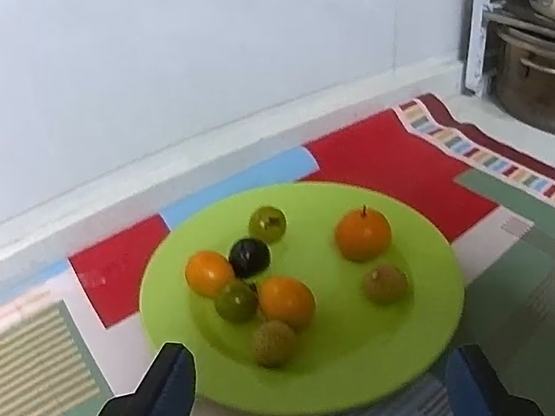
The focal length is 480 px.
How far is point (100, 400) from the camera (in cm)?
26.5
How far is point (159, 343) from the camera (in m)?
0.282
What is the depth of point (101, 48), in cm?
31.1
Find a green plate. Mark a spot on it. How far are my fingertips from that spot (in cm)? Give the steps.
Where the fingertips would meet: at (319, 354), depth ≈ 13.1 cm
Green plate: at (358, 349), depth ≈ 29.0 cm
Ahead = object depth − fingertip depth = 29.0 − 13.1 = 15.9 cm
Right of the fingertips ≈ 2.4 cm
Down from the fingertips ≈ 3.9 cm
Distance = √(ahead² + right² + down²) = √(15.9² + 2.4² + 3.9²) = 16.5 cm
